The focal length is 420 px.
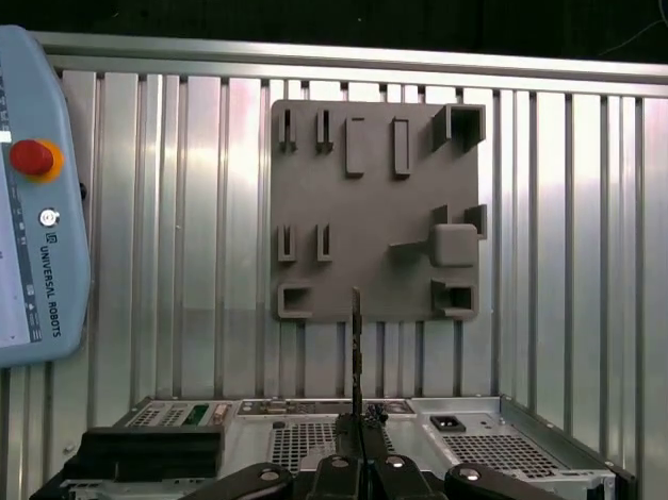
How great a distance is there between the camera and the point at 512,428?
14.84 inches

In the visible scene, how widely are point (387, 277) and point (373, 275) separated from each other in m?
0.014

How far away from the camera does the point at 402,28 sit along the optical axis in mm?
1260

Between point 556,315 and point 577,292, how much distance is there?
0.034 meters

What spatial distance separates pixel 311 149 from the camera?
1.357 ft

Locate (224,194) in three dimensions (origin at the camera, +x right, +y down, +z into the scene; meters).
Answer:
(-0.107, -0.054, 0.412)

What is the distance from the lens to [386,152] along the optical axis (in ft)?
1.374

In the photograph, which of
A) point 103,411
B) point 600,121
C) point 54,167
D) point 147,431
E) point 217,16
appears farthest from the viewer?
point 217,16

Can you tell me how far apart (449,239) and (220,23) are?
120.4 cm

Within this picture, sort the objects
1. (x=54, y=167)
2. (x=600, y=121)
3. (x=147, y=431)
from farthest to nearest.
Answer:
(x=600, y=121), (x=54, y=167), (x=147, y=431)

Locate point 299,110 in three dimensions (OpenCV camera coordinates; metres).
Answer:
(-0.033, -0.137, 0.414)

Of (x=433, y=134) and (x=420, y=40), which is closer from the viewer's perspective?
(x=433, y=134)

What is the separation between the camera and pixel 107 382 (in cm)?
39.7

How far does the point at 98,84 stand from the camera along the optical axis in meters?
0.409

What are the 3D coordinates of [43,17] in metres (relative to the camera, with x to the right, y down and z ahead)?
(-0.819, -0.656, 1.182)

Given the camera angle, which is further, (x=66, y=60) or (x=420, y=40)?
(x=420, y=40)

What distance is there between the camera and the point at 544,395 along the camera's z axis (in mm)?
432

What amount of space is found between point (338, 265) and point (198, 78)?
229mm

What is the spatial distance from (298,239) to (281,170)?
2.73 inches

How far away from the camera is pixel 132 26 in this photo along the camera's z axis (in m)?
1.197

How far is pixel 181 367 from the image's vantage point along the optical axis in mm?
403

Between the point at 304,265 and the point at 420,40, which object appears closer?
the point at 304,265

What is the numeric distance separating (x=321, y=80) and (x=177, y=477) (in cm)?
36.4
